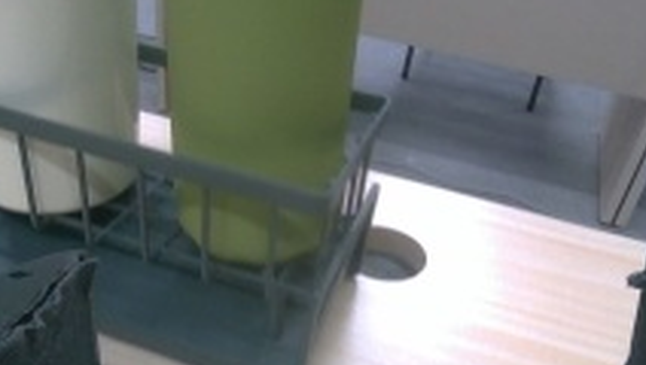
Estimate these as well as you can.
Checking: how far is the basket at [114, 147] from the bottle at [266, 22], in centimeters?
7.4 cm.
Could you check which is nearer to the camera, the bottle at [266, 22] or the point at [4, 348]?
The point at [4, 348].
So how far is the point at [156, 59] from the tumbler at [28, 10], in centimeters?
8.4 cm.
